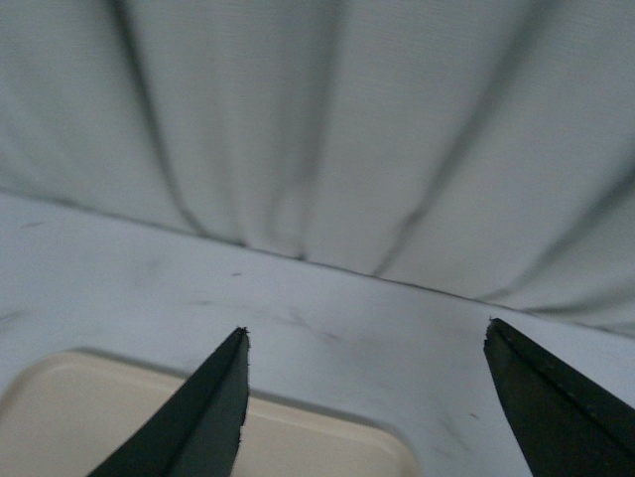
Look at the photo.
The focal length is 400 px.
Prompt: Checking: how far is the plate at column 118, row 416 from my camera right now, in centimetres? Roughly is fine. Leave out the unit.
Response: 29

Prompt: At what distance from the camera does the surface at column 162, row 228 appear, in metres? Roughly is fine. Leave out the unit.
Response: 0.39

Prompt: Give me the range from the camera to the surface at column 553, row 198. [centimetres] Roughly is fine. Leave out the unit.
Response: 23

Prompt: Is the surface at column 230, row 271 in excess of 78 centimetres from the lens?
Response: No

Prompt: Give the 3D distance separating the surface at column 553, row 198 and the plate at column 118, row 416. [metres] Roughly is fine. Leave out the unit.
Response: 0.33

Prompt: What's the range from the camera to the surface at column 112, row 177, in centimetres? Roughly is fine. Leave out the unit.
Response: 32

